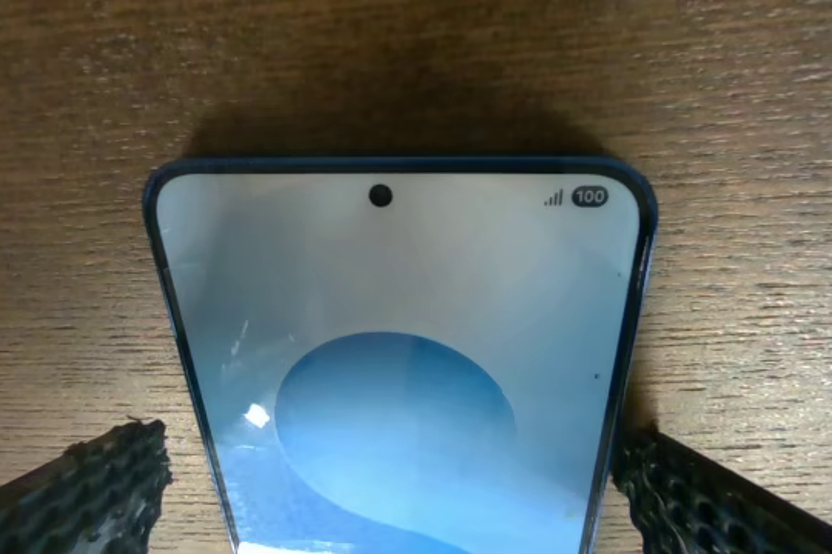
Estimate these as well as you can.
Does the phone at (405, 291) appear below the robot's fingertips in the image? No.
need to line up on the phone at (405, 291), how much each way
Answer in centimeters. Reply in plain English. Slide 0.1 cm right and 3.6 cm up.
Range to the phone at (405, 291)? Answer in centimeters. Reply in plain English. It's roughly 7.9 cm from the lens.
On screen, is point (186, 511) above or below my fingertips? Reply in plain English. In the picture, point (186, 511) is below the fingertips.
